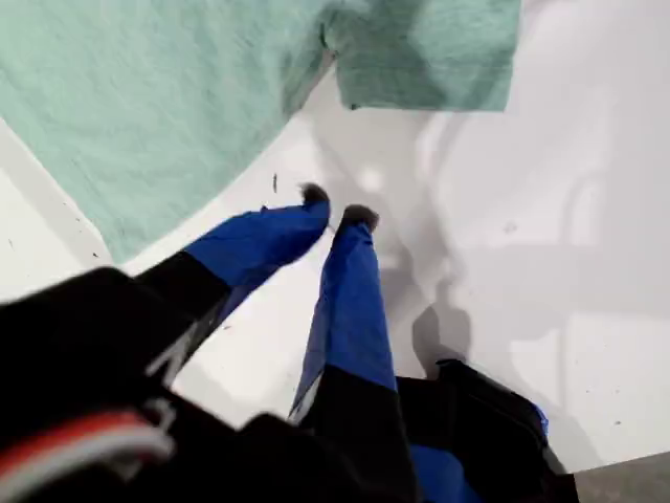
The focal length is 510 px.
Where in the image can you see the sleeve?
(429, 53)

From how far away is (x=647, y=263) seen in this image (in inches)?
9.63

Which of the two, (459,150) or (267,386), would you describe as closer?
(459,150)

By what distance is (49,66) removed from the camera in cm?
28.0

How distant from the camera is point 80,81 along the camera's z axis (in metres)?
0.278

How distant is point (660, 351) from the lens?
264 mm

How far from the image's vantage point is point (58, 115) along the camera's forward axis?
0.959 ft

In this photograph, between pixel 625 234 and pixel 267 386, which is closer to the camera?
pixel 625 234

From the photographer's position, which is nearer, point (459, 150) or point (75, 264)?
point (459, 150)

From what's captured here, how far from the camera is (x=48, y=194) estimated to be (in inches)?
13.14

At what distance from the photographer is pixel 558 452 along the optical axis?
320mm

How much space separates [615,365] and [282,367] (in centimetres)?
19.9

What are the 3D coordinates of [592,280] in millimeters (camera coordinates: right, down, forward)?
(130, 14, 258)

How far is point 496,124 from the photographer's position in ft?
0.783

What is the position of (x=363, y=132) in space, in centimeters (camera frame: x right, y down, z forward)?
(1.6, -6.0, 25.8)

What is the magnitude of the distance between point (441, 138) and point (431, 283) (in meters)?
0.082

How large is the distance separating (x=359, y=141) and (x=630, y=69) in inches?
4.73

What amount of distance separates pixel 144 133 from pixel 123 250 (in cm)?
8.8
